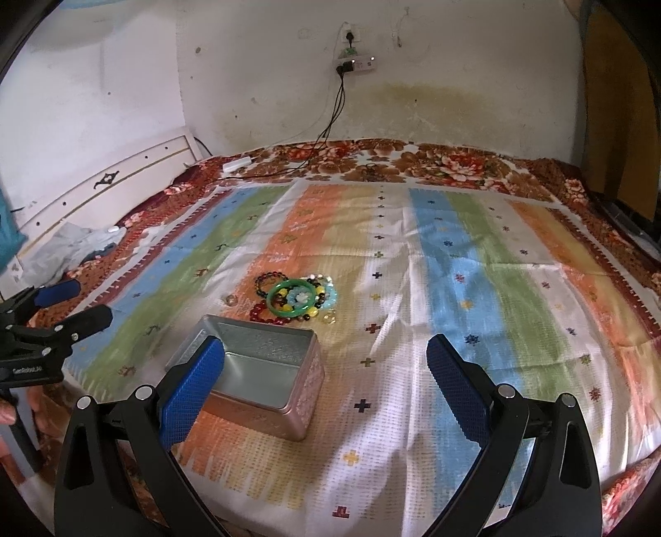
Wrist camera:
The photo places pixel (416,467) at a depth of 16.9 centimetres.
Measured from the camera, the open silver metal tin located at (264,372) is 27.6 centimetres away.
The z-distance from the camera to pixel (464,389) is 7.4 centimetres.
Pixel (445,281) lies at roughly 37.5 centimetres from the camera.
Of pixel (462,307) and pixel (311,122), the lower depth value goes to pixel (462,307).
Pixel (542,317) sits 28.7 centimetres from the camera.
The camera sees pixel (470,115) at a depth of 81.7 centimetres.
